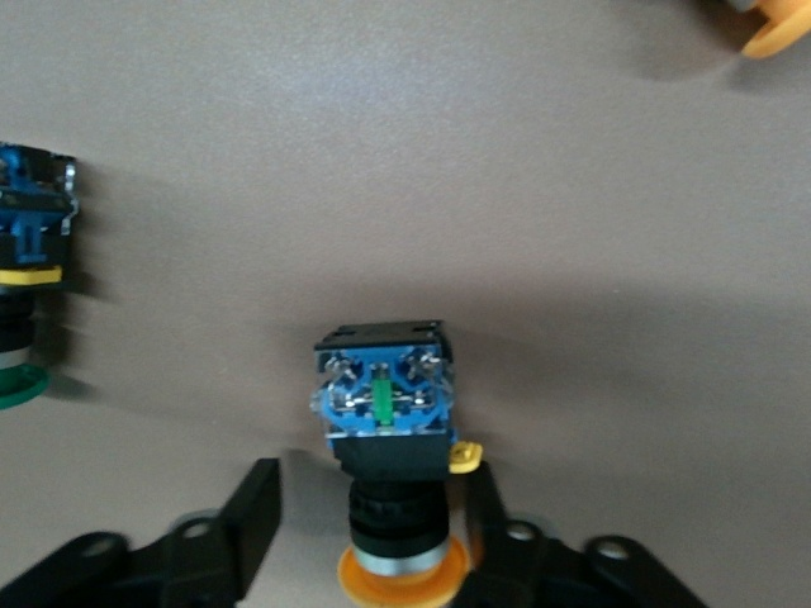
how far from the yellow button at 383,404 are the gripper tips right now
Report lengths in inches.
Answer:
2.2 in
